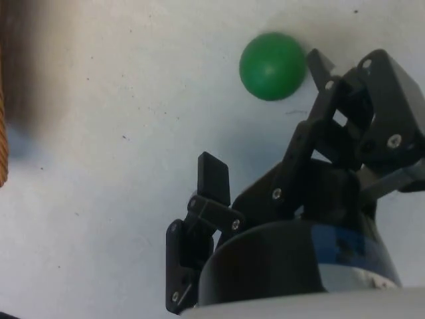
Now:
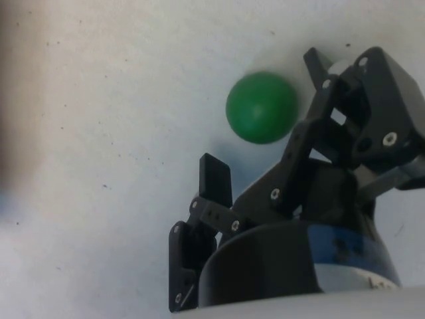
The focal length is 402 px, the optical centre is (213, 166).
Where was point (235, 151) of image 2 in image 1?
[246, 110]
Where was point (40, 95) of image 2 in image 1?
[69, 46]
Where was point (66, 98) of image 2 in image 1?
[93, 50]
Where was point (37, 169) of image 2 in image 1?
[63, 118]
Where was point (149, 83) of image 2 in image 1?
[170, 40]
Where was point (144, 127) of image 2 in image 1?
[163, 83]
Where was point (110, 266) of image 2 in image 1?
[124, 214]
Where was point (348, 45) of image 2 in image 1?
[355, 12]
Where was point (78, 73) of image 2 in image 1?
[106, 27]
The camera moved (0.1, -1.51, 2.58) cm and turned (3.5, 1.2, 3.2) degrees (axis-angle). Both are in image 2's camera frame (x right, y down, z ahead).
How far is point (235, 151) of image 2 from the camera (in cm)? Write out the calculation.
Match in image 1: (246, 110)
Lens distortion: small
Corrected for the turn = (246, 110) rotated by (-3.5, -1.2, -3.2) degrees = (235, 133)
Parallax in y = 133 - 151 = -18 px
Pixels from centre = 133 - 166 = -33 px
Depth = (focal length * move down - pixels from centre * move ahead) / parallax = (402 * (-1.51) - (-33) * 2.58) / (-18) = (-607.02 - (-85.14)) / (-18) = -521.88 / (-18) = 29.0 cm
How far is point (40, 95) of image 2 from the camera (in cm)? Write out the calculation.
Match in image 1: (69, 46)
Lens distortion: small
Corrected for the turn = (69, 46) rotated by (-3.5, -1.2, -3.2) degrees = (56, 80)
Parallax in x = 56 - 40 = 16 px
Pixels from centre = 56 - 213 = -157 px
Depth = (focal length * move right - pixels from centre * move ahead) / parallax = (402 * 0.1 - (-157) * 2.58) / 16 = (40.2 - (-405.06)) / 16 = 445.26 / 16 = 27.8 cm
